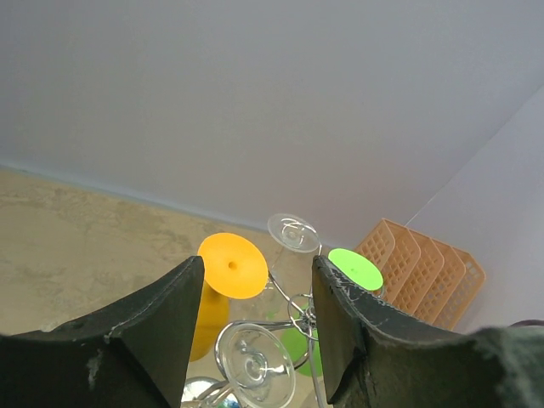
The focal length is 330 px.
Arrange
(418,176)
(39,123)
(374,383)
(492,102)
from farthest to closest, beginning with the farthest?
1. (418,176)
2. (492,102)
3. (39,123)
4. (374,383)

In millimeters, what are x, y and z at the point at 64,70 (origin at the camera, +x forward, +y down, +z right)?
(613, -257, -398)

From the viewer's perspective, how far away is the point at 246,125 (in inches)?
30.21

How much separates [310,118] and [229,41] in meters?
0.255

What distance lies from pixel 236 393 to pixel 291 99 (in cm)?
64.1

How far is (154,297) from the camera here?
94 millimetres

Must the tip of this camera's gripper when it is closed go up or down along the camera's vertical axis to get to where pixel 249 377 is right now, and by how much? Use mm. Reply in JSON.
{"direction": "down", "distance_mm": 103}

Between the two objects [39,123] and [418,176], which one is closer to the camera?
[39,123]

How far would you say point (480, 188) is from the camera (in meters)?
0.943

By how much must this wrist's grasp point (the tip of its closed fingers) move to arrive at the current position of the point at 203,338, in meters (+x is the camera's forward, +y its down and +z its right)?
(0.212, 0.119, -0.071)

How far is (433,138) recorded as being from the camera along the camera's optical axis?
907mm

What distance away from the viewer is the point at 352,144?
863 millimetres

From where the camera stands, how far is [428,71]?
77.1 centimetres

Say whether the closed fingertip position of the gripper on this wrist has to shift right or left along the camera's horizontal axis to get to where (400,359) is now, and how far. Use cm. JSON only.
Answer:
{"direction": "right", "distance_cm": 2.7}

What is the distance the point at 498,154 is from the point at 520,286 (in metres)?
0.365

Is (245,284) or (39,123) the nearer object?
(245,284)

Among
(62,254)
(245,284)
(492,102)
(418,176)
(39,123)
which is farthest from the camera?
(418,176)

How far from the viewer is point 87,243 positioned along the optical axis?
2.127 feet

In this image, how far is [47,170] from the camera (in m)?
0.726

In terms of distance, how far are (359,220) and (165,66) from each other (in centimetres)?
72.0

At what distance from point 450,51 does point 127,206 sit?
0.829m

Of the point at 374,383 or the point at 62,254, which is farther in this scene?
the point at 62,254

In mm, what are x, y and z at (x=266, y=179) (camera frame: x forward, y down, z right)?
(882, -72, -26)

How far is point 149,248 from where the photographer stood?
0.717m

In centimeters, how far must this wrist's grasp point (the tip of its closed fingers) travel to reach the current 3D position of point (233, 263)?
18.7

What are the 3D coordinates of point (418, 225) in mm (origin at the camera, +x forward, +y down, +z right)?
(1097, 62, 474)

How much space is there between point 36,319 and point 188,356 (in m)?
0.527
